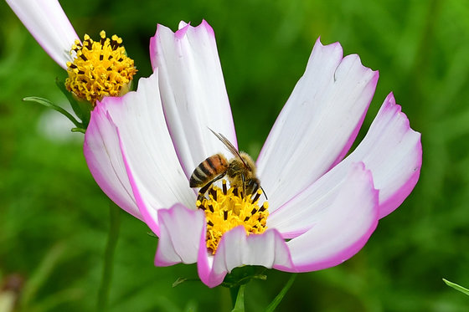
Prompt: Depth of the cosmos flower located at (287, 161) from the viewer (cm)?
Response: ~18 centimetres

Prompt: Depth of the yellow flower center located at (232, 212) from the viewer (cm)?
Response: ~17 centimetres

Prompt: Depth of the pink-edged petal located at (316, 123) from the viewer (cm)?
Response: ~17 centimetres

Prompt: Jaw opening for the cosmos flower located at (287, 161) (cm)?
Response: ~5 centimetres

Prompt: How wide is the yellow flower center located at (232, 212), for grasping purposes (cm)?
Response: ~1 centimetre

